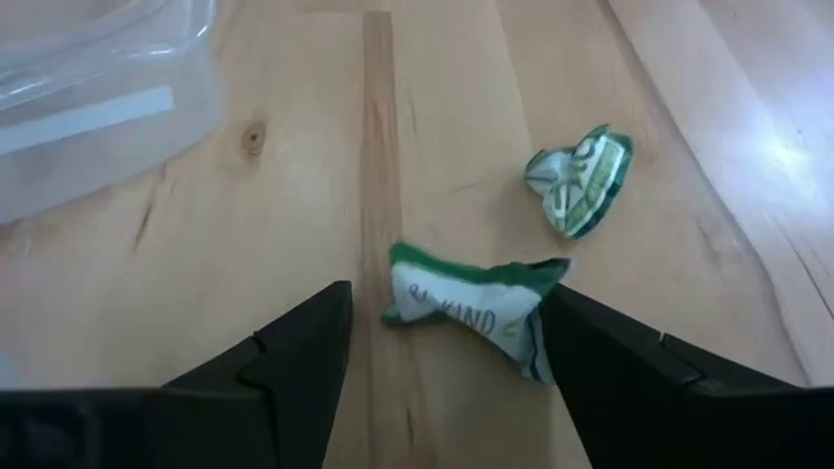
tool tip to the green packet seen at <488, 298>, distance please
About 1 cm.

